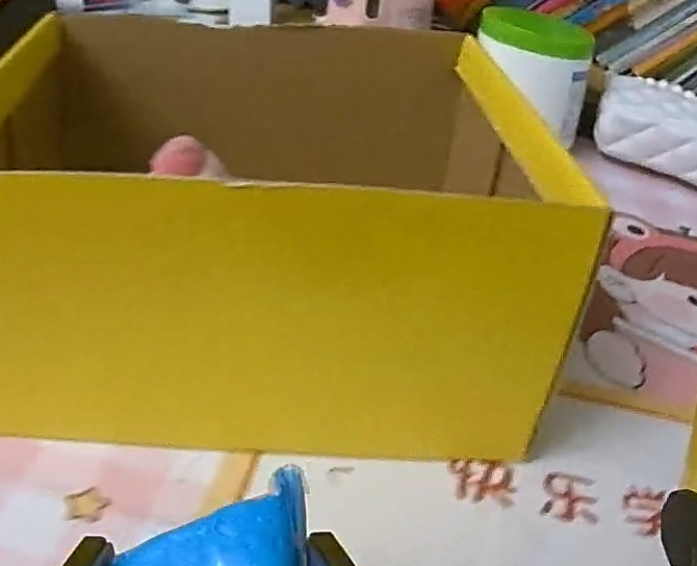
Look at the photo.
1. Depth of the surface at <232, 474> from the viewer?
29 cm.
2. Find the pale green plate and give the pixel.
This photo doesn't show any pale green plate.
3. From where this photo was taken, how far away is the yellow cardboard box located at <241, 313>?
26 cm.
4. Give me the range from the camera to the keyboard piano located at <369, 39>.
I'd need a view that shows the keyboard piano, and this one doesn't.
